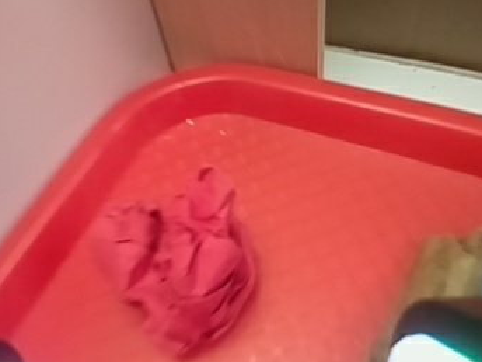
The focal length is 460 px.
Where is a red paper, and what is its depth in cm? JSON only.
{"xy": [178, 258], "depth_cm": 14.0}
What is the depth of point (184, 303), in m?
0.14
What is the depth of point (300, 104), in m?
0.20
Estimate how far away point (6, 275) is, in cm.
17.1
